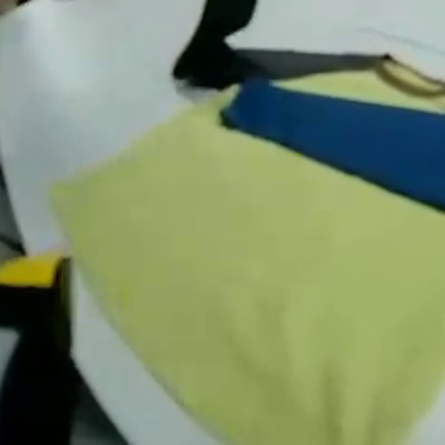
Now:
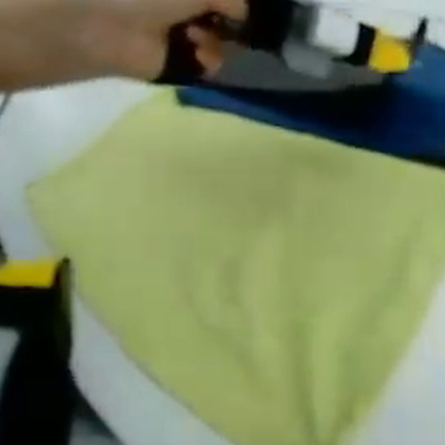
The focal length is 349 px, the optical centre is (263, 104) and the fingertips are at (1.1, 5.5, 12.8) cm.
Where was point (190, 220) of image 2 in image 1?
[224, 248]
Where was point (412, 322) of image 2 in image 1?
[440, 374]
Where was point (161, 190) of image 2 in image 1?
[197, 213]
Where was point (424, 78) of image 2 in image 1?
out of view
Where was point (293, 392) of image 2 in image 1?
[322, 428]
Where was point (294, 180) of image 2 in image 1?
[334, 220]
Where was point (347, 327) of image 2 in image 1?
[379, 376]
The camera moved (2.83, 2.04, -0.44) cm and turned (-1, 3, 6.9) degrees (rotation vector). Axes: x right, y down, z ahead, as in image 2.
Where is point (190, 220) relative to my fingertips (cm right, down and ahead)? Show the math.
Match in image 1: (224, 248)
Lens distortion: too large to triangulate
Depth by eye ≈ 25.1 cm
Right of the camera ≈ -5.6 cm
Down from the camera ≈ 8.8 cm
Offset = (right, down, depth) - fingertips = (-5.6, 8.8, 25.1) - (1.1, 5.5, 12.8) = (-6.7, 3.3, 12.3) cm
Between the fingers? no
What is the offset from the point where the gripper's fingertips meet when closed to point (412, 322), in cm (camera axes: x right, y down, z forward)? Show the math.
Match in image 1: (440, 374)
Lens distortion: too large to triangulate
Depth by eye ≈ 15.6 cm
Right of the camera ≈ 8.4 cm
Down from the camera ≈ 12.4 cm
Offset = (right, down, depth) - fingertips = (8.4, 12.4, 15.6) - (1.1, 5.5, 12.8) = (7.3, 6.9, 2.8) cm
Between the fingers? no
